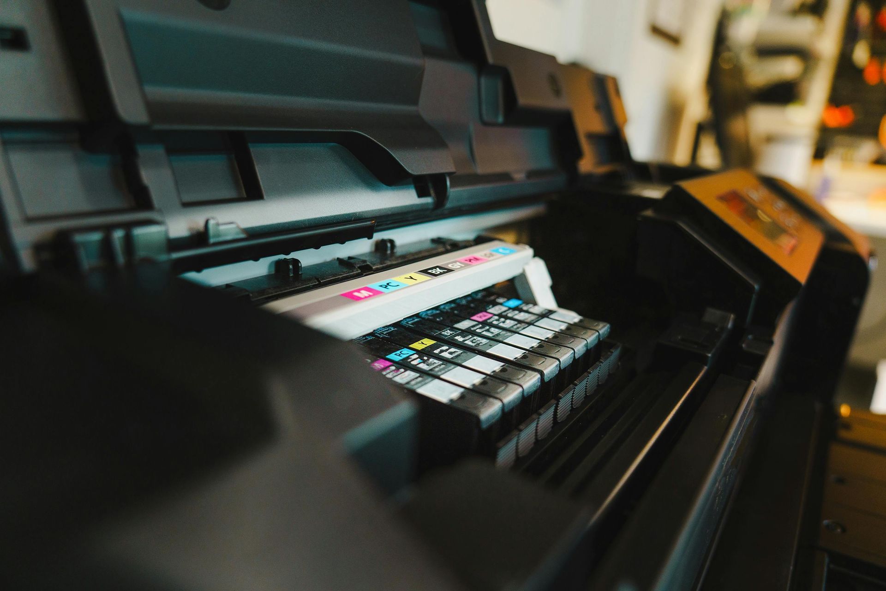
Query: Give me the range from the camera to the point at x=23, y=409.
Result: 16.2 cm
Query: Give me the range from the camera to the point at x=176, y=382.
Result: 14.3 cm
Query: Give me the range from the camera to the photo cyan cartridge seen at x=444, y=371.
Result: 21.3 cm
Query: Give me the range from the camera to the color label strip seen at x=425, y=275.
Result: 24.9 cm
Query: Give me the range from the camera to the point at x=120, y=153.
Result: 19.4 cm
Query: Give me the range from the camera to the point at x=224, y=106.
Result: 21.1 cm
